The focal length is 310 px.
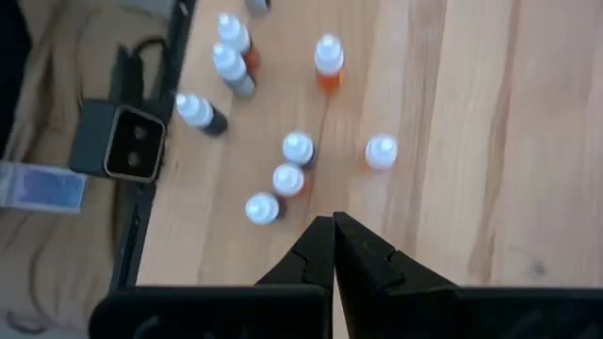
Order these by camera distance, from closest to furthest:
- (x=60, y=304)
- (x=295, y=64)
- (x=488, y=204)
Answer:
(x=488, y=204)
(x=295, y=64)
(x=60, y=304)

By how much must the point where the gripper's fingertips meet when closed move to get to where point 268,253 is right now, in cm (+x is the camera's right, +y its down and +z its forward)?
(-3.4, 3.7, 9.6)

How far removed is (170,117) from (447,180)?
198 mm

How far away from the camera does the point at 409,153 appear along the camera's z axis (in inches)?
7.95

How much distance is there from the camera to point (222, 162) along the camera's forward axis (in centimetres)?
21.6

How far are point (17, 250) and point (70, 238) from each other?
0.080m

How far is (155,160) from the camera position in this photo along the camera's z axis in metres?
0.209

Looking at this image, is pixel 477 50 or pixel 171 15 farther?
pixel 171 15

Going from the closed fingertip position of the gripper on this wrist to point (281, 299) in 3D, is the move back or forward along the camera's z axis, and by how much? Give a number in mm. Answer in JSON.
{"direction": "back", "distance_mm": 74}

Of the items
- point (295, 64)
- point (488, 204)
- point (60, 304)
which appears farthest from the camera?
point (60, 304)

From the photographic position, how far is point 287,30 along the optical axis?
0.222 m

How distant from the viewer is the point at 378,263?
0.224 ft

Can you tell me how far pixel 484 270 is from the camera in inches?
7.42

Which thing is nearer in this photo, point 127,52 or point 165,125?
point 127,52

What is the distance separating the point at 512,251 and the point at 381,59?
15.0 cm

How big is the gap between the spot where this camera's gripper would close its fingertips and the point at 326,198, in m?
0.096

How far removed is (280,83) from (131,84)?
9.8cm

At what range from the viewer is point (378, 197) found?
20.1cm

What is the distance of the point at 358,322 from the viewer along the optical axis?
7.5 cm

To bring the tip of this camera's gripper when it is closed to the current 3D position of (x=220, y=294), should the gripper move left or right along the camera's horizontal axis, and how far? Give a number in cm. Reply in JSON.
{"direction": "left", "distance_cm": 2.0}

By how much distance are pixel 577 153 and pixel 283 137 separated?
0.187m

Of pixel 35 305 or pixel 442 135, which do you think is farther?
pixel 35 305

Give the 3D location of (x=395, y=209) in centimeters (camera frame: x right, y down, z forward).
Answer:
(6.0, 2.5, 19.9)

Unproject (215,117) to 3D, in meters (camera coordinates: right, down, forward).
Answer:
(-0.057, -0.035, 0.198)

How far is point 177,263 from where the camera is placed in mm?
212

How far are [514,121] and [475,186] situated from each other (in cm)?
5.0

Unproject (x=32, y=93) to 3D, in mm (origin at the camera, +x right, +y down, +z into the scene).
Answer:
(-403, -116, 452)
